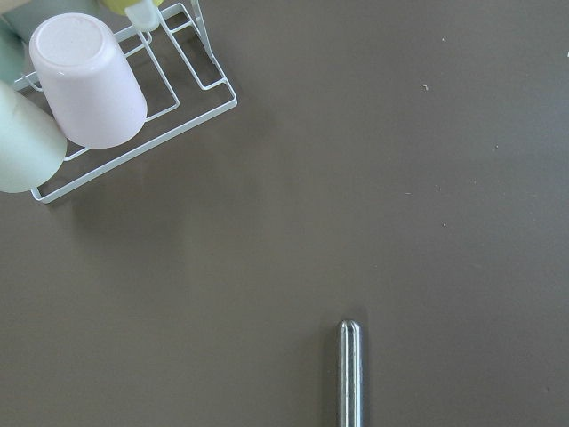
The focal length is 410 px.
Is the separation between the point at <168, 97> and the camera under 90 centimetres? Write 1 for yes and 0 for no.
1

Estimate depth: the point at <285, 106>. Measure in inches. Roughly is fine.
18 inches

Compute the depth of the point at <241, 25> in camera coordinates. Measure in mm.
467 millimetres

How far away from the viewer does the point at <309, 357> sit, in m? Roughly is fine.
0.40 metres

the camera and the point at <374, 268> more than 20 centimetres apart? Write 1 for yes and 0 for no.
1

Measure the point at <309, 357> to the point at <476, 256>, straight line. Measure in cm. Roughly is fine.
20 centimetres

